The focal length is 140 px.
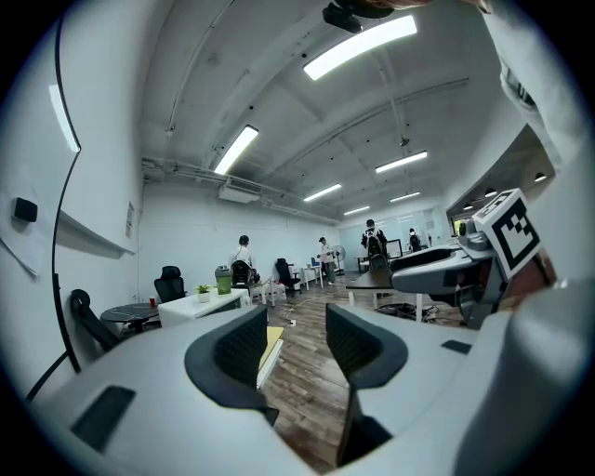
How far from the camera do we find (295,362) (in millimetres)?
1204

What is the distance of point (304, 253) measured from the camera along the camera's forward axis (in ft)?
17.623

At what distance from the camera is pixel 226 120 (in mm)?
1691

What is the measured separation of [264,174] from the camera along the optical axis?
11.485ft

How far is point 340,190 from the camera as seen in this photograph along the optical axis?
5.186 meters

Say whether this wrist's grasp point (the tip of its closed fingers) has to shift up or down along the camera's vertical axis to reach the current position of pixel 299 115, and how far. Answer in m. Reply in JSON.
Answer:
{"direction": "up", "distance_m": 2.054}

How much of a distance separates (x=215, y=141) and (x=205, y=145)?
0.213 meters

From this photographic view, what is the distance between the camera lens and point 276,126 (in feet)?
6.926

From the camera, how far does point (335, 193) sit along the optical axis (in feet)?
18.048

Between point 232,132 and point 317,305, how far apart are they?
3.807 meters

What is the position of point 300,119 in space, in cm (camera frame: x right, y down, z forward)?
(10.7, -199.2, 201.4)

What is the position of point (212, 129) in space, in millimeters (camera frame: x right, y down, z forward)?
(-1344, -1727, 1781)

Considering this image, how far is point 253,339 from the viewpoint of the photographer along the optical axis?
7.5 cm

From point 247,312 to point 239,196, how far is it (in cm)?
377.8

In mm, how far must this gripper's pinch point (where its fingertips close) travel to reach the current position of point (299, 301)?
3578

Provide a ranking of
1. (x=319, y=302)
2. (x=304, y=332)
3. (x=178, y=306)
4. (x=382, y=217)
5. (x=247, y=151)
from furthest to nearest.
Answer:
(x=382, y=217)
(x=319, y=302)
(x=247, y=151)
(x=304, y=332)
(x=178, y=306)

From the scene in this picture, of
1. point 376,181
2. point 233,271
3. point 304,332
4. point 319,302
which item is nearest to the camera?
point 304,332

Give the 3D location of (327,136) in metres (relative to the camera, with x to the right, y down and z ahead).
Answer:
(0.653, -1.949, 2.395)

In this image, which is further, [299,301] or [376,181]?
[376,181]

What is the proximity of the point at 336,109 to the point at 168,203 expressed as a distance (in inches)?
151.90

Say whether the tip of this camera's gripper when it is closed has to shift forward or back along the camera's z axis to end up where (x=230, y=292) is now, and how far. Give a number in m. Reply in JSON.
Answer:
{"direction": "forward", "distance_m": 0.594}

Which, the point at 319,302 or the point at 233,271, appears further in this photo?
the point at 319,302

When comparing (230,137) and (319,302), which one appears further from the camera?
(319,302)

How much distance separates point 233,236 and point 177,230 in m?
1.402

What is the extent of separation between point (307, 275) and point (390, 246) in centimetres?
278.3

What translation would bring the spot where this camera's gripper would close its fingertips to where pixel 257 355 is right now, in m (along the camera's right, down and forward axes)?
(-0.033, 0.031, -0.032)

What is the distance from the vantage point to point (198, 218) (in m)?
2.974
